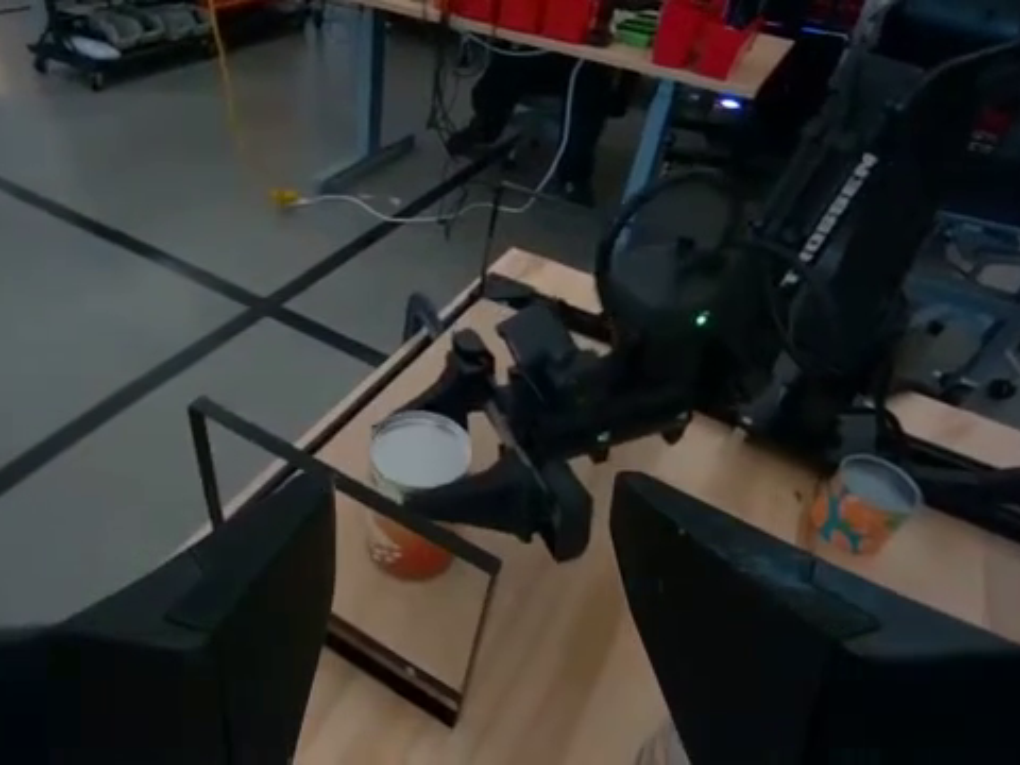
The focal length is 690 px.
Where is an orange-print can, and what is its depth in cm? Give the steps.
Pixel: (868, 502)
Opposite edges: (834, 544), (895, 465)
Span in the image = sqrt((895 - 834)^2 + (544 - 465)^2) = 100 px
Actual span: about 8.6 cm
Depth = focal length * actual span / span in the image = 690 * 8.6 / 100 = 59.3 cm
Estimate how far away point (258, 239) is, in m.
2.580
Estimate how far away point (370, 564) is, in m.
0.486
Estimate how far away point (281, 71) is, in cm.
399.5
